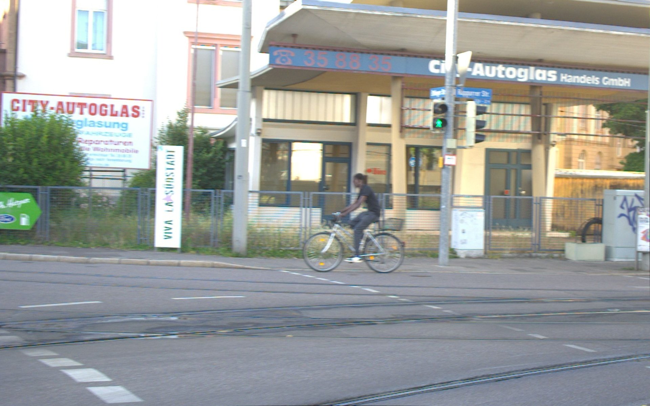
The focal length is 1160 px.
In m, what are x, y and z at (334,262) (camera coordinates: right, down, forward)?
(0.20, 1.11, 20.26)

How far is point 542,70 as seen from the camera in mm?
25360

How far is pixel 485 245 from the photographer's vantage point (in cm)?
2418

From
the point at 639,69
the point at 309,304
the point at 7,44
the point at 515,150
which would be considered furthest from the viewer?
the point at 7,44

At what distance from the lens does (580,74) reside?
25660 millimetres

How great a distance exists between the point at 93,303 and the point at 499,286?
22.4 ft

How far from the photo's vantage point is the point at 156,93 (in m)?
41.8

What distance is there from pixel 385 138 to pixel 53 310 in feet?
79.0

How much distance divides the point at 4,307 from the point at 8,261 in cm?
763

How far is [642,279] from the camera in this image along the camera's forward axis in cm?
2071

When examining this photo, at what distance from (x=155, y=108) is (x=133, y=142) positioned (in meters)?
1.19

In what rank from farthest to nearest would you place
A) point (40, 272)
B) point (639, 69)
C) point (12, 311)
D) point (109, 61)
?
point (109, 61) → point (639, 69) → point (40, 272) → point (12, 311)

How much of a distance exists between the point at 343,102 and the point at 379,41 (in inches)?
455

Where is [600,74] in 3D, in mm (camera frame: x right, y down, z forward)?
(6173, -2747, 25801)

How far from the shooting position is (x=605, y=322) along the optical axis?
1338 centimetres

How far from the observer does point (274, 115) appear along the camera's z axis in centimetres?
3479

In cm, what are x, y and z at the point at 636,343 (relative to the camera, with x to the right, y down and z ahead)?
(317, 145, 1174)

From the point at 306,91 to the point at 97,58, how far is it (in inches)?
384

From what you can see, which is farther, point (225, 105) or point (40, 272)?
point (225, 105)

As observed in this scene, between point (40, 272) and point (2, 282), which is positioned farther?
point (40, 272)

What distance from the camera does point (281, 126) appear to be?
115ft

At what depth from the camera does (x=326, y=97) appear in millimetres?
35287

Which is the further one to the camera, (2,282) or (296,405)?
(2,282)
